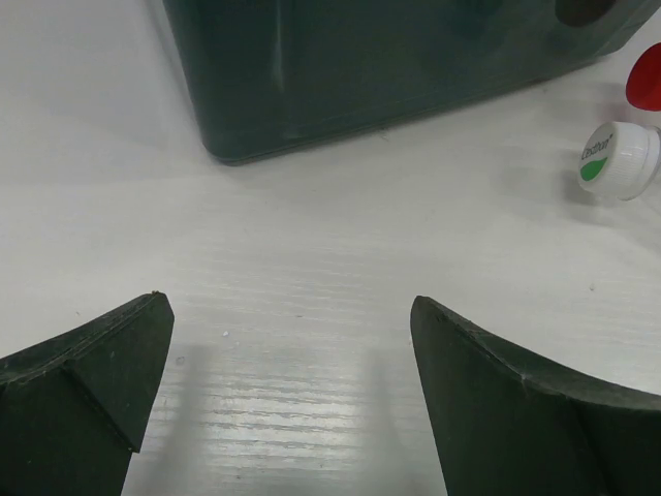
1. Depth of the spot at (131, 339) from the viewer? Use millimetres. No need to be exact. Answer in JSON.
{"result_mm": 113}
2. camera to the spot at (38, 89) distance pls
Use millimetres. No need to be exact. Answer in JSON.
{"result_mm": 238}
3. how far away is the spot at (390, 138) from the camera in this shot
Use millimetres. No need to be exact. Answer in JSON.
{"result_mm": 242}
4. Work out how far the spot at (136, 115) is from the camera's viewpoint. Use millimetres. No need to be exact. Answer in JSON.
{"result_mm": 235}
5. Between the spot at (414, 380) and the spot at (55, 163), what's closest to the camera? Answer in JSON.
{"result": "spot at (414, 380)"}
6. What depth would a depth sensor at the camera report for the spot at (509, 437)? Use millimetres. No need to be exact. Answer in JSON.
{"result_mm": 79}
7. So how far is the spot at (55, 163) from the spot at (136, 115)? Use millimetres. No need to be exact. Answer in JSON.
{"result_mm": 49}
